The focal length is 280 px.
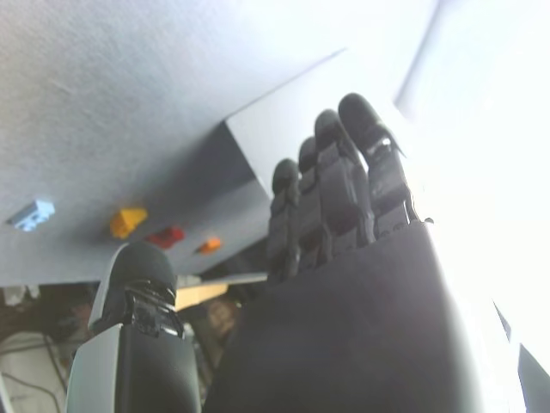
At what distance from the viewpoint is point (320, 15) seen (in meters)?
0.22

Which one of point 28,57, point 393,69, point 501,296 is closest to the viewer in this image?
point 28,57

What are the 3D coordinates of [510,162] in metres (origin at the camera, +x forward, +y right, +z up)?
(0.368, 0.284, 0.075)

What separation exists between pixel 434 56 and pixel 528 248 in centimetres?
31.9

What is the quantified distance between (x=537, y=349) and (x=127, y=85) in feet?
2.41

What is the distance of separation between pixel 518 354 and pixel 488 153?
1.377 ft

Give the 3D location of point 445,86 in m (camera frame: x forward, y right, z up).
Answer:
(0.368, 0.198, 0.174)

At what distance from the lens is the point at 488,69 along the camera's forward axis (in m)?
0.31

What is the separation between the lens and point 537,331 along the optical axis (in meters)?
0.50

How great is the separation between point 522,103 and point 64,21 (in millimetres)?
405

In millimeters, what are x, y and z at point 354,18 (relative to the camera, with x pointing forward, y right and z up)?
(247, 53, 176)

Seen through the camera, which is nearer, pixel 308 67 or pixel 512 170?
pixel 308 67

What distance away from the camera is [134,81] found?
7.53 inches

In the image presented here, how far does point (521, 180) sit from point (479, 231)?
13.9 centimetres

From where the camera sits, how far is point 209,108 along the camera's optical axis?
252 millimetres

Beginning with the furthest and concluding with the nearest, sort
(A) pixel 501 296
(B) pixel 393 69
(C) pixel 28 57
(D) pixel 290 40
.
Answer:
(A) pixel 501 296 → (B) pixel 393 69 → (D) pixel 290 40 → (C) pixel 28 57

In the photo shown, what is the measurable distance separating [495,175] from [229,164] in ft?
1.21

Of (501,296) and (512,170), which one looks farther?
(501,296)

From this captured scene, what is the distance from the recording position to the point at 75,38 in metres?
0.15

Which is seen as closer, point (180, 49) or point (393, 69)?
point (180, 49)

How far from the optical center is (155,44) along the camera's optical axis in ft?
0.58

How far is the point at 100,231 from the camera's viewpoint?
13.66 inches

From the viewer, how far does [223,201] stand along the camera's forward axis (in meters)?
0.46
